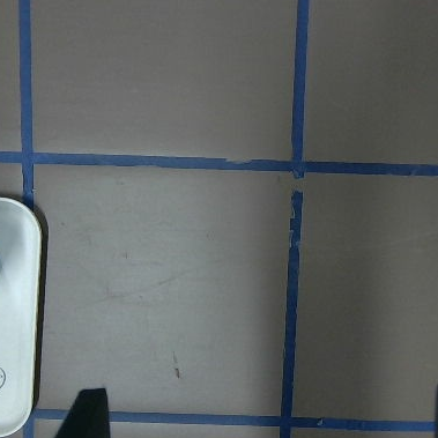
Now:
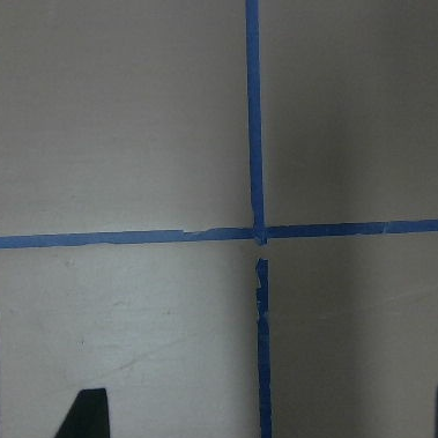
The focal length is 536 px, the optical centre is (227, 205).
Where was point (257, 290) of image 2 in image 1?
[291, 220]
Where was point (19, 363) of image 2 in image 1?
[65, 273]
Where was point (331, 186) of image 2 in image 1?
[366, 127]
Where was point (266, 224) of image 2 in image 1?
[304, 159]
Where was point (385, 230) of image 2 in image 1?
[414, 172]
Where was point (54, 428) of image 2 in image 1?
[93, 336]
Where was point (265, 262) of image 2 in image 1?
[300, 195]
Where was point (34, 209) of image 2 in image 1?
[91, 129]
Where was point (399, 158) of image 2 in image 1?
[431, 106]
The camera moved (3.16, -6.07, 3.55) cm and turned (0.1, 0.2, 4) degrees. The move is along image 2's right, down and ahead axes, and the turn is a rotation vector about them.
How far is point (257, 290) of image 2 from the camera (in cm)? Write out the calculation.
Match in image 1: (291, 220)
Lens distortion: small
Without the rotation = (291, 220) rotated by (-0.1, -0.2, -4) degrees = (290, 216)
Parallax in y = 216 - 290 = -74 px
Pixels from centre = 216 - 205 = 11 px
Depth = (focal length · move down - pixels from centre · move ahead) / parallax = (536 · (-6.07) - 11 · 3.55) / (-74) = (-3253.52 - 39.05) / (-74) = -3292.57 / (-74) = 44.5 cm
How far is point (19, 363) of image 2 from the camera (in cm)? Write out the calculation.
Match in image 1: (65, 273)
Lens distortion: small
Without the rotation = (65, 273) rotated by (-0.1, -0.2, -4) degrees = (68, 285)
Parallax in y = 285 - 363 = -78 px
Pixels from centre = 285 - 205 = 80 px
Depth = (focal length · move down - pixels from centre · move ahead) / parallax = (536 · (-6.07) - 80 · 3.55) / (-78) = (-3253.52 - 284) / (-78) = -3537.52 / (-78) = 45.4 cm
